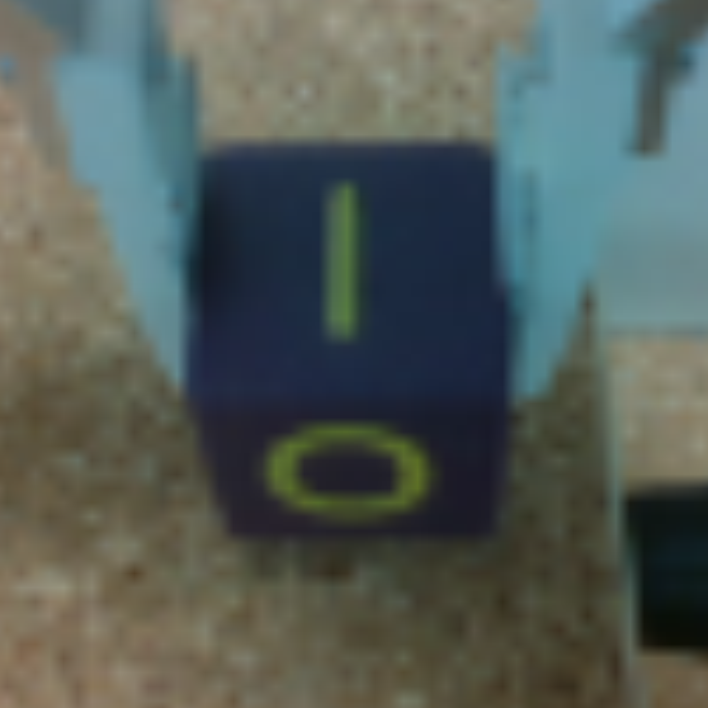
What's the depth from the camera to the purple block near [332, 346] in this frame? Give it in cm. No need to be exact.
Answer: Relative to the camera, the purple block near [332, 346] sits at a depth of 18 centimetres.
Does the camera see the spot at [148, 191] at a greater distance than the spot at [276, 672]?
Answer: No.
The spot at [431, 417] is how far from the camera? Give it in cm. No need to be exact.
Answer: The photo places the spot at [431, 417] at a depth of 18 centimetres.
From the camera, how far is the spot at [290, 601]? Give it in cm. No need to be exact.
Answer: The distance from the camera to the spot at [290, 601] comes out to 19 centimetres.
